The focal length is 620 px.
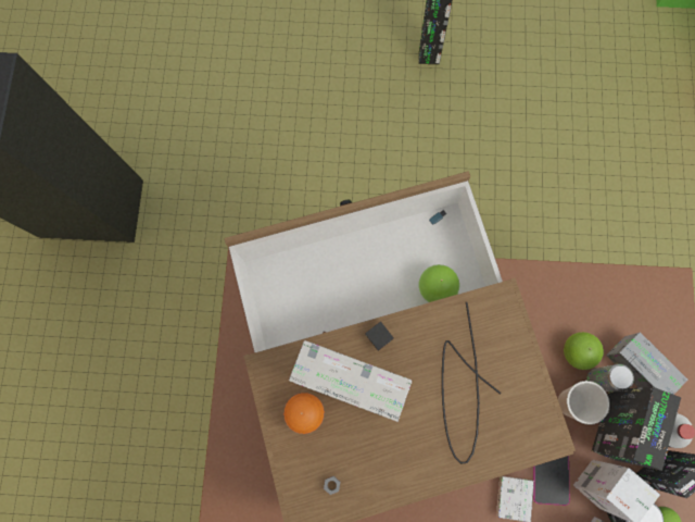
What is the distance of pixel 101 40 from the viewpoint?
8.009ft

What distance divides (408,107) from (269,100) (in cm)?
52.8

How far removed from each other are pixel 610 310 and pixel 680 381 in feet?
0.69

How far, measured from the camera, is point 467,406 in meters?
1.09

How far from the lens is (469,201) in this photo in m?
1.22

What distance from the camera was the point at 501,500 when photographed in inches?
51.38

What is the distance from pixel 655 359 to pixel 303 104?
1.55 meters

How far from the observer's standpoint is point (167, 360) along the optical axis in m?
2.15

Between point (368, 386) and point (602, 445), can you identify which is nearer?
point (368, 386)

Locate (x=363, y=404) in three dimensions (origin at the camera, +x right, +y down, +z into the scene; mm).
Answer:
(23, 204, 884)

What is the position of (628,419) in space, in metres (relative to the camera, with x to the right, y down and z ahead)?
(0.560, 0.315, 1.218)

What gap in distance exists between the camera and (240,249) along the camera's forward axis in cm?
121.7

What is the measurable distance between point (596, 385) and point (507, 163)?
1.18 meters

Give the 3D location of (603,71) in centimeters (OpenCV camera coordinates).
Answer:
(98.1, -72.7, 234.6)

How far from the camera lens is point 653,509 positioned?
121.4 centimetres

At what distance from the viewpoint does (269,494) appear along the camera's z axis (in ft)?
4.43

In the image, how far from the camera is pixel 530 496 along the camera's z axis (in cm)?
130.5

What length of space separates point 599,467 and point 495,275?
0.48 meters

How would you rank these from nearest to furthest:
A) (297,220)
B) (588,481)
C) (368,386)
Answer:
1. (368,386)
2. (297,220)
3. (588,481)

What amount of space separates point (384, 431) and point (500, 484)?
15.87 inches

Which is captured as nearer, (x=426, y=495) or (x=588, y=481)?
(x=426, y=495)

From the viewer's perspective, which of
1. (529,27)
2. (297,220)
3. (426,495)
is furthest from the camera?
(529,27)
